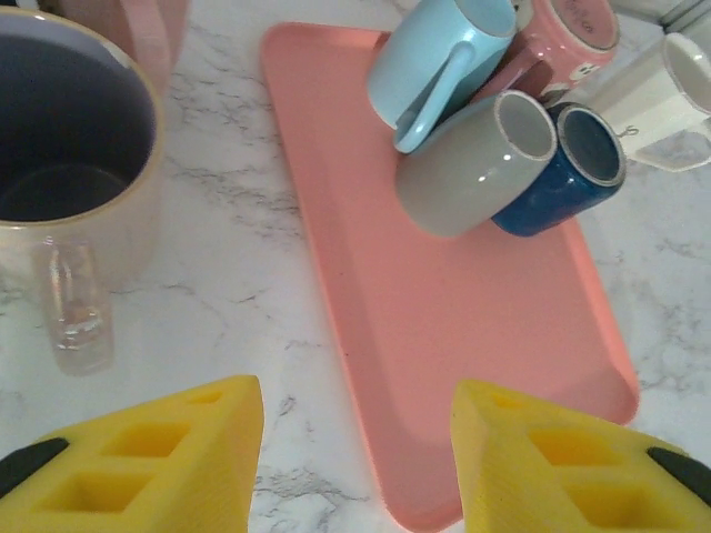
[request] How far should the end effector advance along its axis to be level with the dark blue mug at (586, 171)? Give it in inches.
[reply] 9.7 inches
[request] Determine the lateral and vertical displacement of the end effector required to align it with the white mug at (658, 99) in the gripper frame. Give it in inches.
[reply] 10.3 inches to the right, 0.5 inches up
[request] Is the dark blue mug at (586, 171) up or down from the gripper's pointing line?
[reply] down
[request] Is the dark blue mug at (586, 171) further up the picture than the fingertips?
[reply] yes
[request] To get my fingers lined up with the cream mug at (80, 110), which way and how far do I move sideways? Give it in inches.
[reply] 5.1 inches to the left
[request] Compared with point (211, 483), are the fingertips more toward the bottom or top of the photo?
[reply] top
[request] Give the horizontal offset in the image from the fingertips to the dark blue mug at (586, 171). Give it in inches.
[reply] 6.5 inches to the right
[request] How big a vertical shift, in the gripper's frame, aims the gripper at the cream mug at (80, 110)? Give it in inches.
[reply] 1.4 inches up
